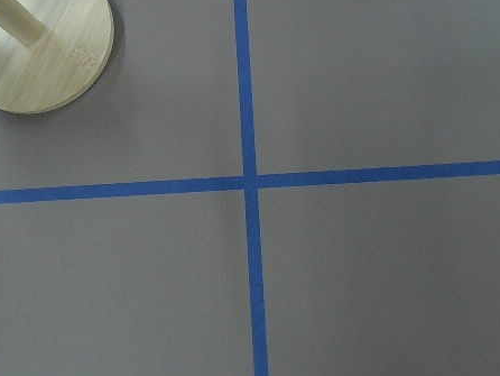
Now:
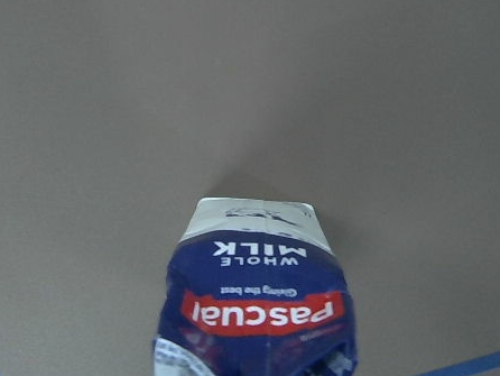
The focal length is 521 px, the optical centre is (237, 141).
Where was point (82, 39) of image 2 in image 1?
[443, 342]
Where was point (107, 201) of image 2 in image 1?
out of view
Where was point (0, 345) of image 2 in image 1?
out of view
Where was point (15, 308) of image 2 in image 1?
out of view
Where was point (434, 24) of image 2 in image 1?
out of view
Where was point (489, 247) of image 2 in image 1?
out of view
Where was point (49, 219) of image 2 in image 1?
out of view
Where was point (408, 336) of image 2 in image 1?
out of view
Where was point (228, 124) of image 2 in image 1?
out of view
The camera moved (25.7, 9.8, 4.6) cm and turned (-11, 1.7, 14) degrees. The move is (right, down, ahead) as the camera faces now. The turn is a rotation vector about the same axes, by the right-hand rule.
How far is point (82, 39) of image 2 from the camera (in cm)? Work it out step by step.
In image 1: (443, 342)
Lens distortion: small
Corrected for the turn = (443, 342) rotated by (11, -1.7, -14) degrees = (445, 183)
Shift in x = 445 - 82 = 363 px
Pixels from centre = 445 - 237 = 208 px
Depth = (focal length * move right - pixels from centre * move ahead) / shift = (521 * 25.7 - 208 * 4.6) / 363 = (13389.7 - 956.8) / 363 = 12432.9 / 363 = 34.3 cm
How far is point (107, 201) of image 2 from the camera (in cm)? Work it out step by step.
In image 1: out of view, so can't triangulate
Estimated depth ≈ 34.7 cm
